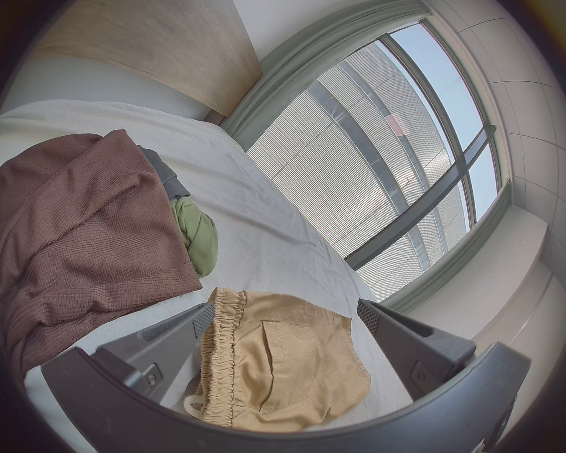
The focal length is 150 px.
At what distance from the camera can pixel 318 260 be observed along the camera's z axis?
0.666 meters

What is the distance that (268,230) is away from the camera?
1.553 feet

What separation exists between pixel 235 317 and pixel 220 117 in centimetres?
113.8

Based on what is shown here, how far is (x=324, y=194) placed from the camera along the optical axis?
116.1 cm

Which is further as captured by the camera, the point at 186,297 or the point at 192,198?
the point at 192,198

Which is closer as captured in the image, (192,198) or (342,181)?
(192,198)

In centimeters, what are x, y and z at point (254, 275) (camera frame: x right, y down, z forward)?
(-5.7, 9.7, 29.9)

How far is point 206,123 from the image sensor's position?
2.275 ft

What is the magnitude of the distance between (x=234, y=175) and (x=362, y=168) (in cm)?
99.3

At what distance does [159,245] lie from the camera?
142 millimetres

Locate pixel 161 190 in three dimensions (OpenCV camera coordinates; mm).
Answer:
(-153, -47, 159)

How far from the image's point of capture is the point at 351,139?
987 millimetres

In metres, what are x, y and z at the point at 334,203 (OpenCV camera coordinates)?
(0.415, -0.188, 1.189)

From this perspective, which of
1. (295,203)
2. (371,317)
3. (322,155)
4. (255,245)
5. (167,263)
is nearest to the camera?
(371,317)

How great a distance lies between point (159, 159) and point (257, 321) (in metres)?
0.281

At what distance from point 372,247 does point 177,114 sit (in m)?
1.704

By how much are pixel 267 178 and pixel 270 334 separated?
92.8 cm

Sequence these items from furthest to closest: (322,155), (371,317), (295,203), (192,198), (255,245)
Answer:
(295,203)
(322,155)
(255,245)
(192,198)
(371,317)

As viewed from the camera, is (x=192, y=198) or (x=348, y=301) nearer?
(x=192, y=198)

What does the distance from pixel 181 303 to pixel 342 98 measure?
1374 millimetres

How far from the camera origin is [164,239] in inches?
5.97

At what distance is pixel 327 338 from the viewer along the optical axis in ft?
0.922

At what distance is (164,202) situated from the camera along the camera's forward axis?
162 mm
